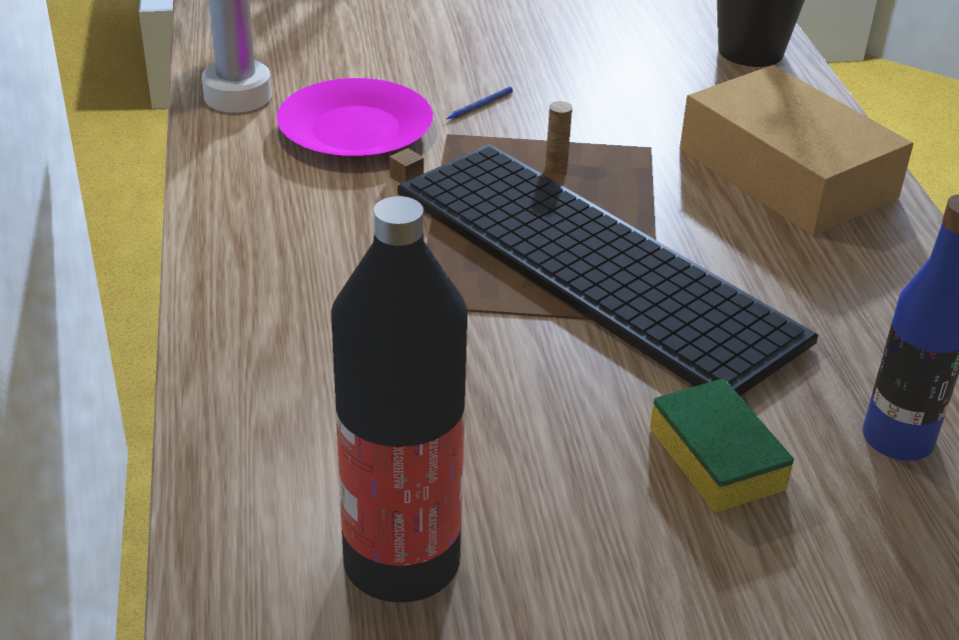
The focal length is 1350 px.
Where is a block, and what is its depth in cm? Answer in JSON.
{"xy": [406, 166], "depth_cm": 139.7}
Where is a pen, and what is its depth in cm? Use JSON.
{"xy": [480, 103], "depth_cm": 154.4}
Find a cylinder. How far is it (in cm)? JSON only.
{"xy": [558, 136], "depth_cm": 141.0}
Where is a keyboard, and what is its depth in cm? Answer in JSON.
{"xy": [610, 271], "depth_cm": 127.1}
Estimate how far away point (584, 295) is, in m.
1.24
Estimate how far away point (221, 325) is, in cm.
122.1
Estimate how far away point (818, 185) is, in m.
1.33
